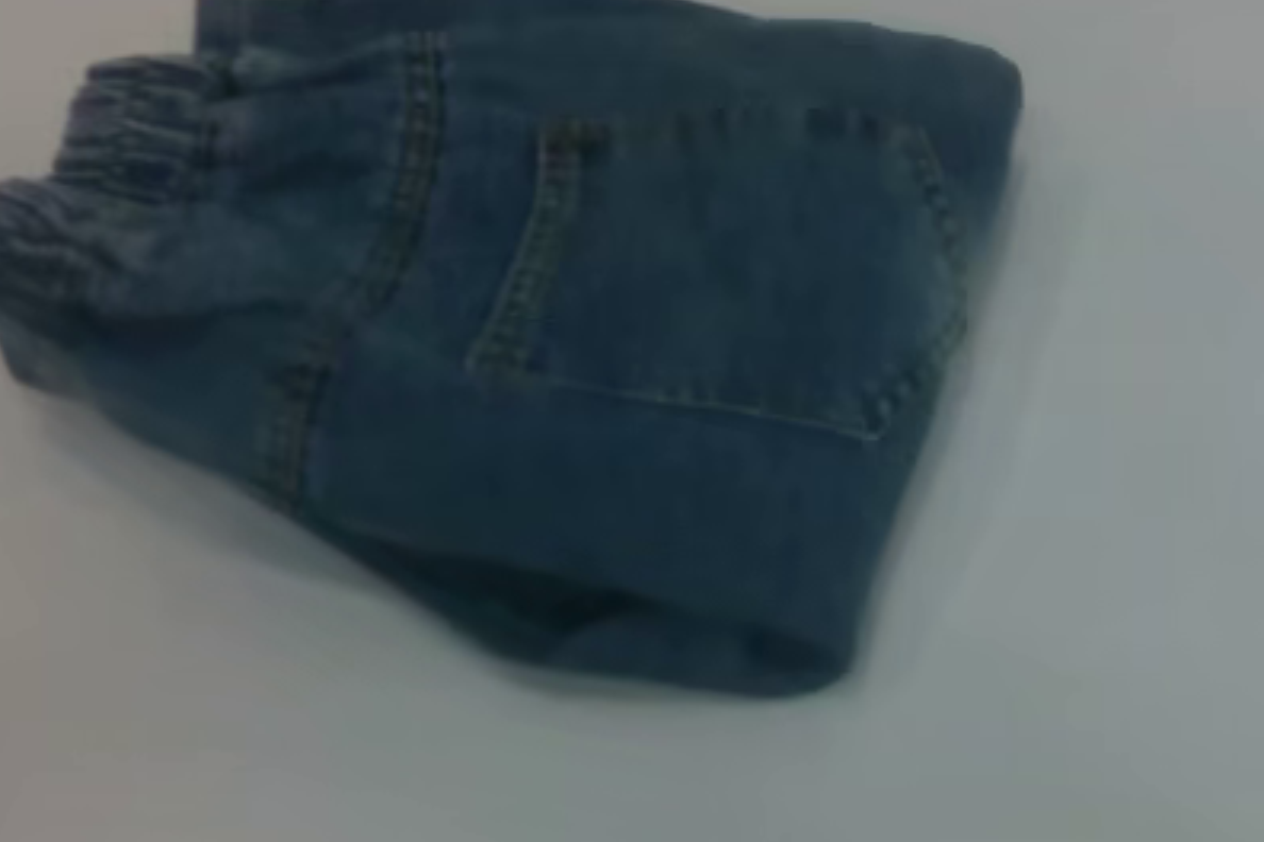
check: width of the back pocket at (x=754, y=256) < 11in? Yep
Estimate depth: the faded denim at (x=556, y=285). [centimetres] 51.7cm
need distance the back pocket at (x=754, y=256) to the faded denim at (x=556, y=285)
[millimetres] 54mm
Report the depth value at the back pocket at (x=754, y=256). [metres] 0.530m
